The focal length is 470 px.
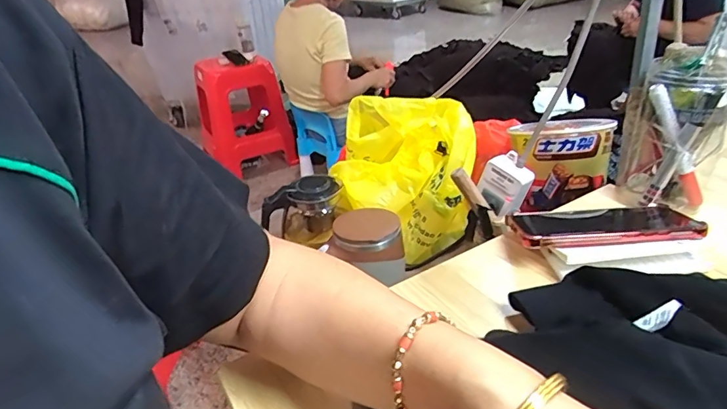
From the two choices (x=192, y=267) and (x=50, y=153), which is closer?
(x=50, y=153)

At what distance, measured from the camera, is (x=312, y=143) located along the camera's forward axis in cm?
194.4

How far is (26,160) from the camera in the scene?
0.540 ft

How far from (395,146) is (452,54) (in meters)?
2.21

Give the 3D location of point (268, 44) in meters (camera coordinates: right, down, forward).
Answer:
(-0.537, -0.905, 2.716)

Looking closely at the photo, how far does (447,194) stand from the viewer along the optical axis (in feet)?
2.17

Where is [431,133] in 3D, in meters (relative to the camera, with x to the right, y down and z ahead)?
(0.102, -0.106, 0.708)

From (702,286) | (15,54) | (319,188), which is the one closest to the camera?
(15,54)

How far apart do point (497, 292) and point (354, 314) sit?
18.6cm

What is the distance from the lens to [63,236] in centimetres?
17.4

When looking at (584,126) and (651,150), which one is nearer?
(651,150)

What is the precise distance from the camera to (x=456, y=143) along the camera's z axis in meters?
0.68

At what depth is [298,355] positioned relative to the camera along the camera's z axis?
29.1 cm

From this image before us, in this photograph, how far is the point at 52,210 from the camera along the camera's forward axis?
0.562 feet

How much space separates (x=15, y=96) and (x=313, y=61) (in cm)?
152.8

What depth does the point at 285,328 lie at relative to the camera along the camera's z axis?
0.29m

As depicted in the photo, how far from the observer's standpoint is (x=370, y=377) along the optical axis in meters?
0.26

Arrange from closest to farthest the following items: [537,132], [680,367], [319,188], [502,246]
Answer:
[680,367] < [502,246] < [537,132] < [319,188]

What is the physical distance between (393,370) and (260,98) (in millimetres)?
2118

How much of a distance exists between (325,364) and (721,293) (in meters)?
0.27

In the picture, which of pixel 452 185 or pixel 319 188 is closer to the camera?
pixel 452 185

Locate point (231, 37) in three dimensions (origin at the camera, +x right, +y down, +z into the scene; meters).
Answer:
(-0.647, -0.817, 2.348)

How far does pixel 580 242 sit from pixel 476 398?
268 mm
